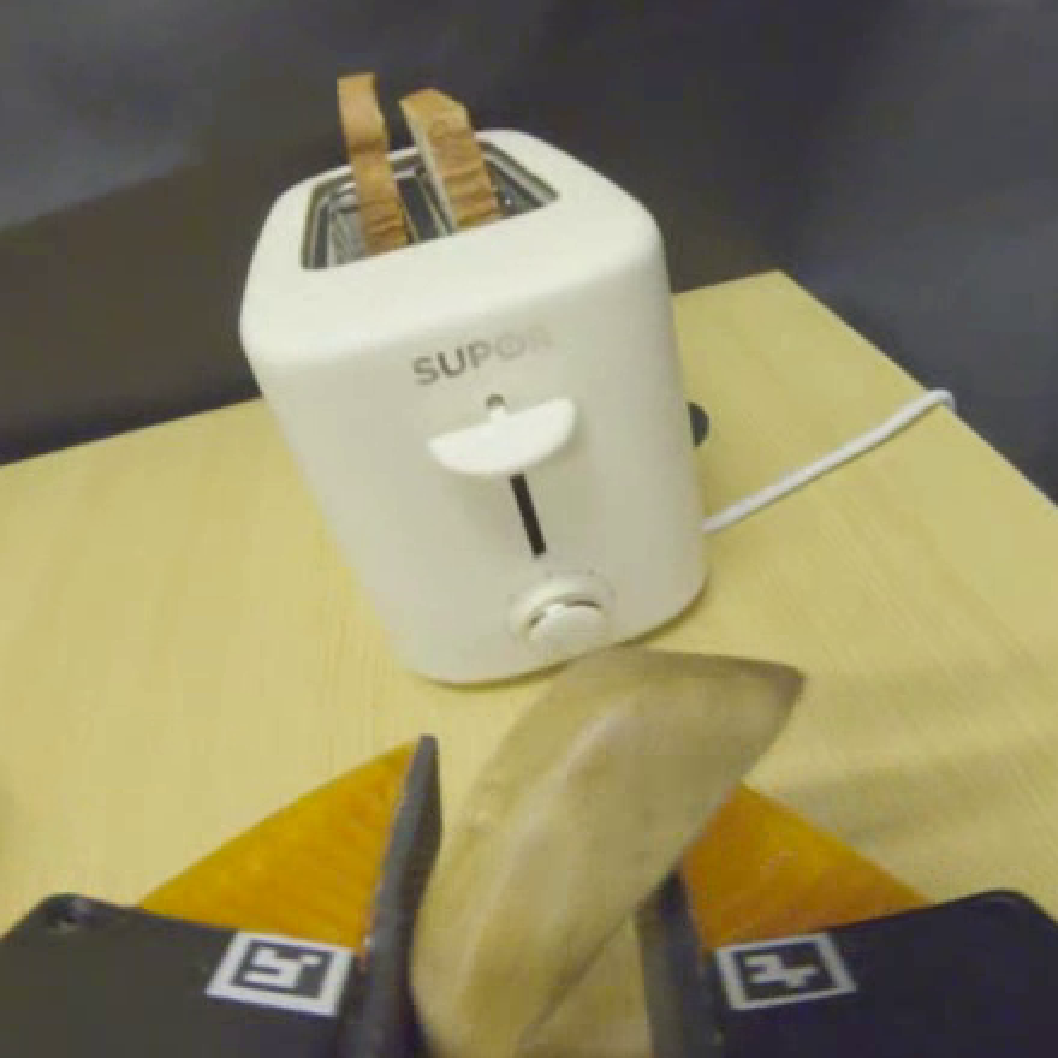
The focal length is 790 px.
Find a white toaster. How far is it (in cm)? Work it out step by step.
Pixel: (482, 436)
Edges: (295, 458), (676, 356)
Size in pixels = sqrt((676 - 295)**2 + (458 - 356)**2) = 394 px
True size ~ 11.0 cm
Depth = focal length * true size / size in pixels = 790 * 11.0 / 394 = 22.1 cm
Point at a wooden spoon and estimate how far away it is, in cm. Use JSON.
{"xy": [583, 811], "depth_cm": 7.4}
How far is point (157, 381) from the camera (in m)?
0.481
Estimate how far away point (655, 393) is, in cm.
21.9
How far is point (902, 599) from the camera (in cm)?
25.9
